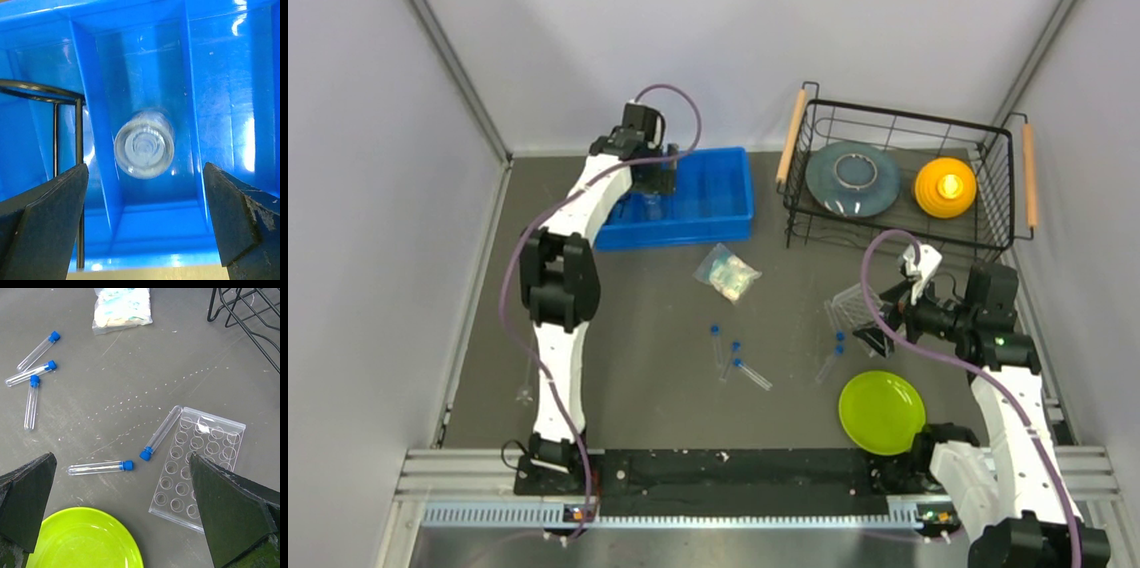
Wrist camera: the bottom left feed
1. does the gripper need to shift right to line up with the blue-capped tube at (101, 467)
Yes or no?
No.
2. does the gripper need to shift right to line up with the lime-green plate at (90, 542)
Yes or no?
No.
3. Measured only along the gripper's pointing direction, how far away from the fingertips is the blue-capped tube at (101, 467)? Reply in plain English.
The approach depth from the fingertips to the blue-capped tube at (101, 467) is about 0.078 m.
